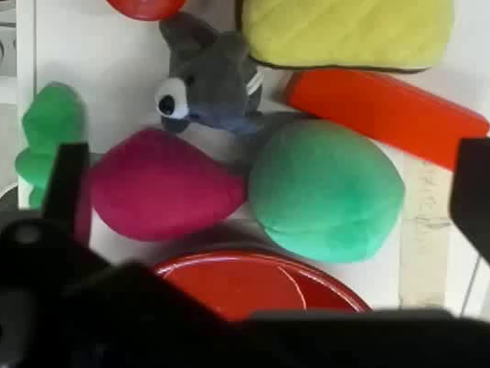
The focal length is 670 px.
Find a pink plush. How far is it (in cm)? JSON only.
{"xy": [164, 186], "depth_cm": 31.0}
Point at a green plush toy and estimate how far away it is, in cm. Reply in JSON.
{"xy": [327, 189], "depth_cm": 28.4}
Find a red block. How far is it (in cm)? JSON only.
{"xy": [383, 113], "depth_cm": 31.5}
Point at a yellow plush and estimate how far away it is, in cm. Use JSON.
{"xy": [346, 10], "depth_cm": 26.4}
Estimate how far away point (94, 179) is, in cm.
32.2
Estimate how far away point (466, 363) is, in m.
0.09
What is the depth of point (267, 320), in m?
0.09
